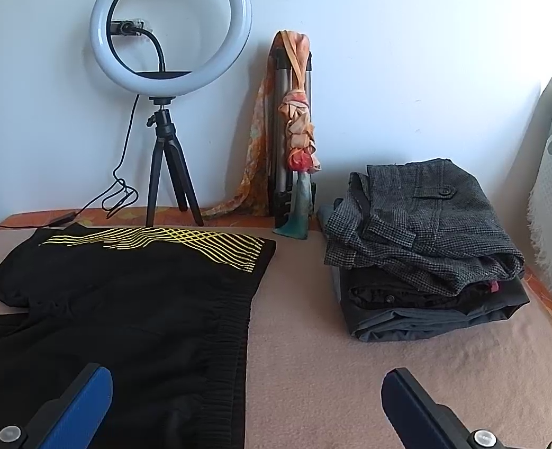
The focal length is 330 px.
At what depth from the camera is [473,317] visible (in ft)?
0.973

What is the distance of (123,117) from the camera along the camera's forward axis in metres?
0.534

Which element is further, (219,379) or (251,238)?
(251,238)

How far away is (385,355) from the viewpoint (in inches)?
11.95

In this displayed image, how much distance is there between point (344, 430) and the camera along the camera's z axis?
0.745ft

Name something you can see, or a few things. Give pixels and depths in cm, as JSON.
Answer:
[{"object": "tripod", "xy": [164, 130], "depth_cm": 47.5}, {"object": "orange scarf", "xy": [292, 136], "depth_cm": 46.3}]

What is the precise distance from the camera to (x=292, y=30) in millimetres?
430

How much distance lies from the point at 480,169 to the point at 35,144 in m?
0.933

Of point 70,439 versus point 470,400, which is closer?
point 70,439

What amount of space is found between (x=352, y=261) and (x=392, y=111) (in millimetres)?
348

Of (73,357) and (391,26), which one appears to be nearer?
(73,357)

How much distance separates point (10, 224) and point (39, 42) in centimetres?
42.4

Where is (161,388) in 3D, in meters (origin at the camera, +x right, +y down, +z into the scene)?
(-0.096, 0.138, 0.239)

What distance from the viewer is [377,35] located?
491 millimetres

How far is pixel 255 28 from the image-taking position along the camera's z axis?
0.472 meters

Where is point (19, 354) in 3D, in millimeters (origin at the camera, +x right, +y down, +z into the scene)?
(-263, 126, 238)

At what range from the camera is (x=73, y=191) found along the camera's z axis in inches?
23.99

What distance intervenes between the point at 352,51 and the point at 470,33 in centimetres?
27.8
